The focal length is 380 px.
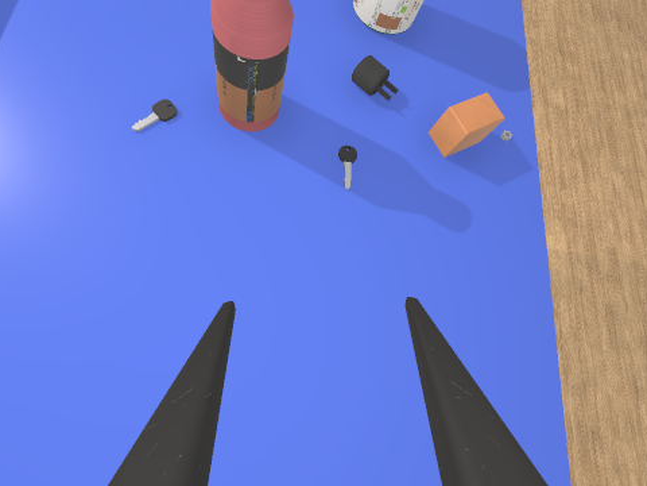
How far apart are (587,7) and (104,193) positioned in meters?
1.996

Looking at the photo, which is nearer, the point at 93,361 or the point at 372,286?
the point at 93,361

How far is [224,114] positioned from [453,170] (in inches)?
9.26

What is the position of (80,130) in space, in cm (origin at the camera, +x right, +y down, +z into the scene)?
(-21.1, -9.7, 32.6)

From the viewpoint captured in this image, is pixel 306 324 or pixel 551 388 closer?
pixel 306 324

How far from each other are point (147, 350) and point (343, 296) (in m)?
0.161

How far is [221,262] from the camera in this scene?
1.043ft

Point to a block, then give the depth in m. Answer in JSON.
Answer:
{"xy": [465, 124], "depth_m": 0.359}

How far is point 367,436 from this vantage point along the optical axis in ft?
0.987

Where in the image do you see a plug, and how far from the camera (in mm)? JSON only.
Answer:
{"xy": [372, 77], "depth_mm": 380}

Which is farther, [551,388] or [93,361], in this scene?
[551,388]

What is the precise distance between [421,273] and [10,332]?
329 millimetres

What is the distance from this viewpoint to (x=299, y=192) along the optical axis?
35.2cm

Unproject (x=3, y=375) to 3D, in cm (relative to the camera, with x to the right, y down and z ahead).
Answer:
(-22.4, 9.3, 26.3)

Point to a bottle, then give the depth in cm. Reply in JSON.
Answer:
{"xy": [251, 58], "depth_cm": 27.4}

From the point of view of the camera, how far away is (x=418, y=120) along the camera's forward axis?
1.332 ft

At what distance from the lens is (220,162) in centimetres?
34.4

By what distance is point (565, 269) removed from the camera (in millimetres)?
1155

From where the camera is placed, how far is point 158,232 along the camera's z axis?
314 mm

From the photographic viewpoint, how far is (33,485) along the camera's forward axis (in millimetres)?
248

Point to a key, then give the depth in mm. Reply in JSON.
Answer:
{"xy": [348, 162], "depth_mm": 369}
